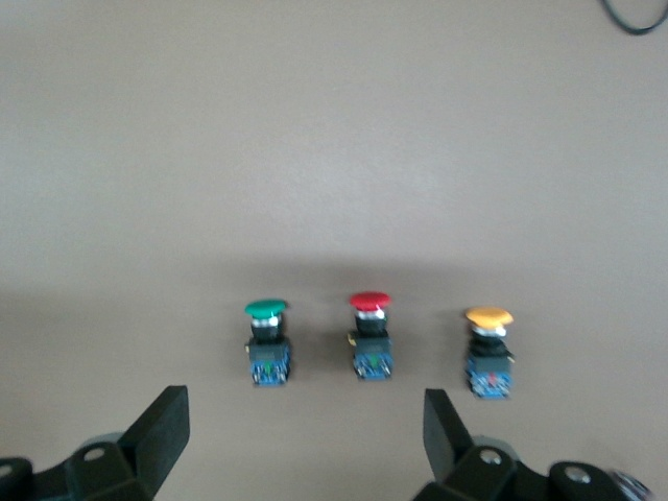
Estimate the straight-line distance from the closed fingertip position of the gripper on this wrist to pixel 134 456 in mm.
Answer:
69

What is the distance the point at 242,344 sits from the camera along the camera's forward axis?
1.345 feet

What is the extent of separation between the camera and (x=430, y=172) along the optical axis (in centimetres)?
38.6

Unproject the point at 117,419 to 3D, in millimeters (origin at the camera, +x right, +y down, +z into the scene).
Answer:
(-232, 176, 423)

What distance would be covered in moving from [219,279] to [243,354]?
0.080 metres

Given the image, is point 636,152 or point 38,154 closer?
point 636,152

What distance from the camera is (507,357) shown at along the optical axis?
1.217 ft

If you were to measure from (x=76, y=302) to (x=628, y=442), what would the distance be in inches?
22.66

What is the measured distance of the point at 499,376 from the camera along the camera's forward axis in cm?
37.2

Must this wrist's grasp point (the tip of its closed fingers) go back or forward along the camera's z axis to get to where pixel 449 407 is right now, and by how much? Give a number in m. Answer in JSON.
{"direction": "back", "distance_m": 0.032}

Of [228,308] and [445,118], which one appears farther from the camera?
[228,308]

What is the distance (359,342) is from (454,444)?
26.4cm

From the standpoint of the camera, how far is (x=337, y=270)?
39.9cm

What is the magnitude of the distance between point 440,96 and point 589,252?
0.674 feet

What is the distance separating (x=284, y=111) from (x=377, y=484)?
388mm

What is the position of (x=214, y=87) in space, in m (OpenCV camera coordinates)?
(-0.119, -0.160, 0.390)

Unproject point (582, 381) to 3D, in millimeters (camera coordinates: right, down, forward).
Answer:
(243, 128, 394)

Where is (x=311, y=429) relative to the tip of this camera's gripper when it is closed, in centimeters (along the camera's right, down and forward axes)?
(-1.5, 12.2, 24.9)

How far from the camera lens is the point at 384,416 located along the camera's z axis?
0.408 metres

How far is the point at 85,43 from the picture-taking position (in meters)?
0.393

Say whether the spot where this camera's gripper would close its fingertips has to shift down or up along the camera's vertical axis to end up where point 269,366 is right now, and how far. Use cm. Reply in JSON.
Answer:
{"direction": "down", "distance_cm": 4.9}

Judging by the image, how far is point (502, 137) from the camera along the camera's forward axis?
0.380 meters

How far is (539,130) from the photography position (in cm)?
37.8

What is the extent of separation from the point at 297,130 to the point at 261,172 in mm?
54
